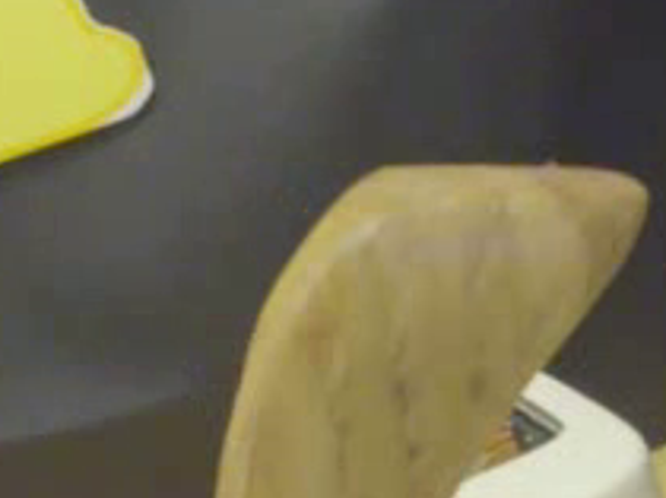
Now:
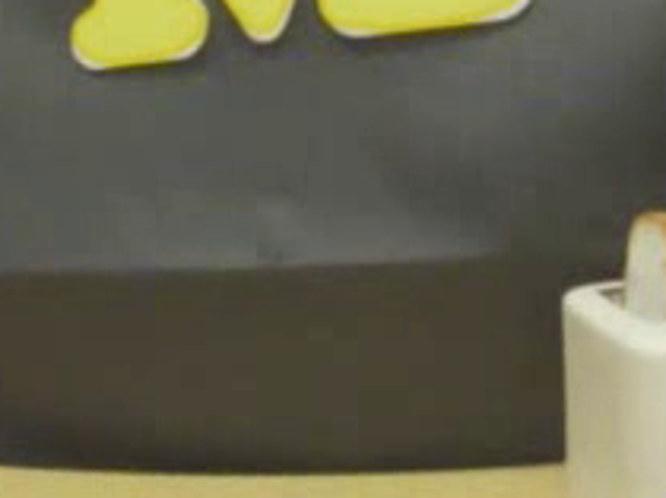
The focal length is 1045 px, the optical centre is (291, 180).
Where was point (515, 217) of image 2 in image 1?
[205, 344]
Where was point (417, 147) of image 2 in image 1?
[76, 284]
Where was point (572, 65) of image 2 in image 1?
[226, 148]
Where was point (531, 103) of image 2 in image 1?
[190, 205]
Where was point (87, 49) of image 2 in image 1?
out of view
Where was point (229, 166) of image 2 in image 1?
out of view
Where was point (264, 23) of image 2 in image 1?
out of view
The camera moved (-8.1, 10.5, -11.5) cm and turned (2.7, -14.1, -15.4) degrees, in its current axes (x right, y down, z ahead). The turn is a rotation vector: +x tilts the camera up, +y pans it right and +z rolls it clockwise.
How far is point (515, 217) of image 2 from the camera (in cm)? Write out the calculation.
In image 1: (205, 344)
Lens distortion: too large to triangulate
Estimated depth ≈ 69.2 cm
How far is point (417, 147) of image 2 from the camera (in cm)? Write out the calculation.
In image 1: (76, 284)
Lens distortion: too large to triangulate
Estimated depth ≈ 70.8 cm
